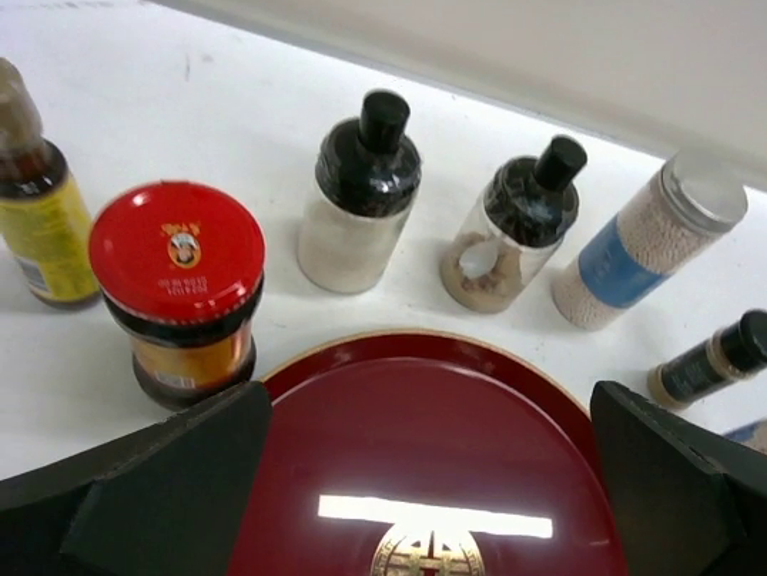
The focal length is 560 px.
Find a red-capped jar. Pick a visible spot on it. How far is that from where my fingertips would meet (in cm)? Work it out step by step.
Where the fingertips would meet: pixel (427, 395), depth ≈ 14.9 cm
Red-capped jar: pixel (176, 247), depth ≈ 22.3 cm
Forward = object depth − fingertip depth = 22.3 − 14.9 = 7.4 cm
Right of the fingertips ≈ -10.4 cm
Down from the fingertips ≈ -5.1 cm
Total distance = √(forward² + right² + down²) = √(7.4² + (-10.4)² + (-5.1)²) = 13.7 cm
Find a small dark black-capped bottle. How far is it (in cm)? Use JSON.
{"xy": [756, 342], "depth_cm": 36.1}
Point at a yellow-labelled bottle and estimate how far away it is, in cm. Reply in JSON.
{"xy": [46, 221], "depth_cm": 25.9}
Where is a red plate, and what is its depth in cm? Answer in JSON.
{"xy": [429, 525], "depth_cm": 34.0}
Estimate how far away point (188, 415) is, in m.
0.12
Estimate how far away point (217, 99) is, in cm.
43.0
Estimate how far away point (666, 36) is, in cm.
49.5
